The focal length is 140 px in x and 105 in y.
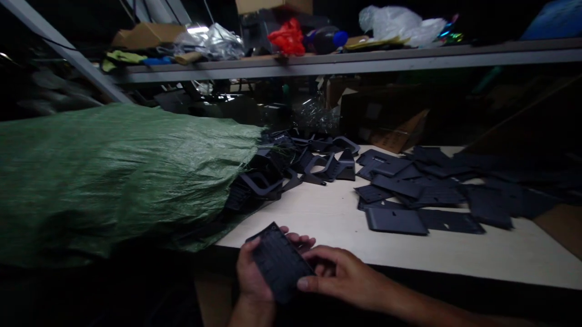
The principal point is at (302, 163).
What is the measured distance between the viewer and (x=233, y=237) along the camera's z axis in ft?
1.204

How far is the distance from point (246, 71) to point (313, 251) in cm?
59.4

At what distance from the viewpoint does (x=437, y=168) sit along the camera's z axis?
0.512m

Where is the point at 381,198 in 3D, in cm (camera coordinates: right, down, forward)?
(25.0, 14.6, 45.8)

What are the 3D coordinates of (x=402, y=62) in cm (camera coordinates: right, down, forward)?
(23.5, -31.8, 34.1)

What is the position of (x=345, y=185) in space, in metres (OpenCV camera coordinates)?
(0.156, 0.102, 0.521)

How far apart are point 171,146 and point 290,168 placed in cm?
33.0

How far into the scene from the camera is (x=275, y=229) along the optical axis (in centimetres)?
29.0

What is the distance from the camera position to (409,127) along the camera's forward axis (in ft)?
1.785

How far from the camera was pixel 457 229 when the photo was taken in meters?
0.370

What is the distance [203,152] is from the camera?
342mm

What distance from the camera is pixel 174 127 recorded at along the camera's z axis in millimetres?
365

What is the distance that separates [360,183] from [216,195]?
0.453 m

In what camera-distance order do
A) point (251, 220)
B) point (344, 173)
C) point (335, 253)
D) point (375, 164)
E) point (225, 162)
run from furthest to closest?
point (375, 164) > point (344, 173) > point (251, 220) > point (225, 162) > point (335, 253)

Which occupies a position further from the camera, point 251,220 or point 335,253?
point 251,220

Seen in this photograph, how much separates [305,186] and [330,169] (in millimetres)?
129

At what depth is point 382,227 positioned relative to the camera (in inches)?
14.65

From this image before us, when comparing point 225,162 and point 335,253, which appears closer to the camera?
point 335,253

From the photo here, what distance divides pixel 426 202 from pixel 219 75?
2.513ft

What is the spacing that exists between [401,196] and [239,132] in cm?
52.8

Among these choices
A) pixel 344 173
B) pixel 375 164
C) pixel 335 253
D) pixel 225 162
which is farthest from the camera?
pixel 375 164

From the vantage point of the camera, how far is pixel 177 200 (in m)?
0.297

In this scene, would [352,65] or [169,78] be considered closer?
[352,65]
